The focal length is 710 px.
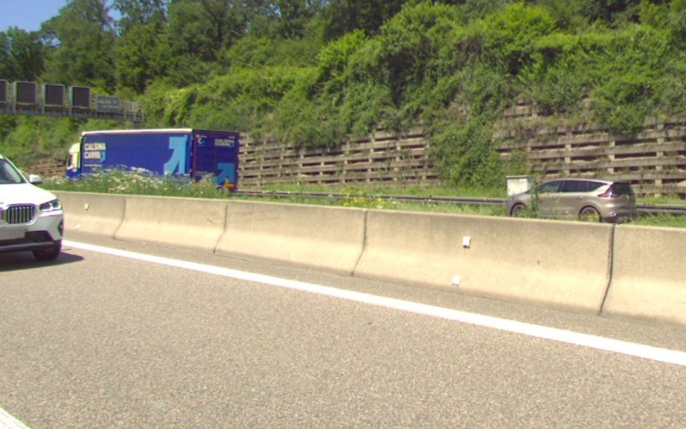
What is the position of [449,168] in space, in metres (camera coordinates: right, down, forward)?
(5.83, -2.36, 38.33)

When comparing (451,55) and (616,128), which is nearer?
(616,128)

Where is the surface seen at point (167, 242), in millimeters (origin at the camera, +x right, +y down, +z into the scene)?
(-2919, 423, 12863)

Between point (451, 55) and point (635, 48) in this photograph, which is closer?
point (635, 48)

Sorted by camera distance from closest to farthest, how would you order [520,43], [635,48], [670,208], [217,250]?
[217,250] < [670,208] < [635,48] < [520,43]

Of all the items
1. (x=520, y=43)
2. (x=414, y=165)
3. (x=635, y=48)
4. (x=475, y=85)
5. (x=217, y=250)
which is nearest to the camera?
(x=217, y=250)

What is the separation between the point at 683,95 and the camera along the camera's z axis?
2845cm

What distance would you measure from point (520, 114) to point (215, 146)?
1514cm

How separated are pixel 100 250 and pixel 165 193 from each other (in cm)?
168

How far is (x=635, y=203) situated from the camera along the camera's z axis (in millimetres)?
20499

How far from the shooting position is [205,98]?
60.1m

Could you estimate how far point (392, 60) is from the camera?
4244 centimetres

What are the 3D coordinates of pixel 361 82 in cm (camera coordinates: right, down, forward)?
(123, -832, 4580)

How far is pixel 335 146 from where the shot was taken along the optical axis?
46.5 metres

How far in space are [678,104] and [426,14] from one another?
57.2ft

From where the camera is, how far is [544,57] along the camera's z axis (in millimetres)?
34502

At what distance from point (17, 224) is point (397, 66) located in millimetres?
32444

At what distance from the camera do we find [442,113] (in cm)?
3953

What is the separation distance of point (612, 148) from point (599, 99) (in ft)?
8.03

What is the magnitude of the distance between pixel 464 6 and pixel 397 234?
67.4 m

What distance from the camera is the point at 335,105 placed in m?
47.7

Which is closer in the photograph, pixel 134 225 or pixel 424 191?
pixel 134 225

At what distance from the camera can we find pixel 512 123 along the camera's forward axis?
117 ft
